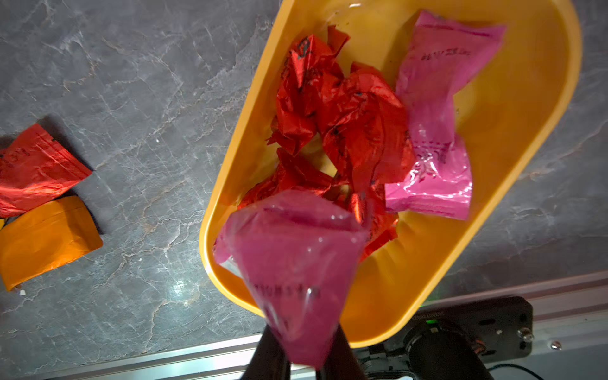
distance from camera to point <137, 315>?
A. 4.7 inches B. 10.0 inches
B.
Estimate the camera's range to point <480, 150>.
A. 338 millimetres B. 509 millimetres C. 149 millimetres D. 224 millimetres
C.
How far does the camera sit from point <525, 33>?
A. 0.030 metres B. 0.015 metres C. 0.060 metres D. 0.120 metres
D.
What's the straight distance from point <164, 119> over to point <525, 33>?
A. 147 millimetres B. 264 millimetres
B.
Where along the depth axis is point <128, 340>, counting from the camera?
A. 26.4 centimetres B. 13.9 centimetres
A.
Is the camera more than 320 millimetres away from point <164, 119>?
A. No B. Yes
A.
